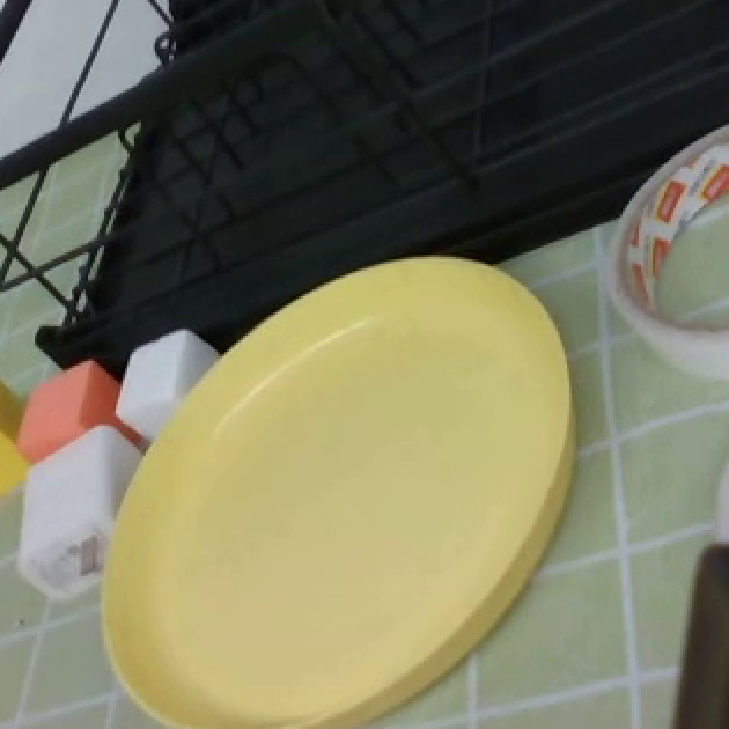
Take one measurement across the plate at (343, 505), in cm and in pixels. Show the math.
Real size ≈ 18.1 cm
Edge pixels: (142, 707), (542, 308)
Size in the image = √((542 − 142)² + (707 − 308)²) = 565 px
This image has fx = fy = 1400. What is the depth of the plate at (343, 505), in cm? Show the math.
Depth = focal length × real size / size in the image = 1400 × 18.1 / 565 = 44.8 cm
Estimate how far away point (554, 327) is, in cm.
44.5
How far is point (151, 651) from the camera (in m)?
0.478
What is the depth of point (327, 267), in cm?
55.5
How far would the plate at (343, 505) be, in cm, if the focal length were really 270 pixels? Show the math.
Depth = focal length × real size / size in the image = 270 × 18.1 / 565 = 8.6 cm
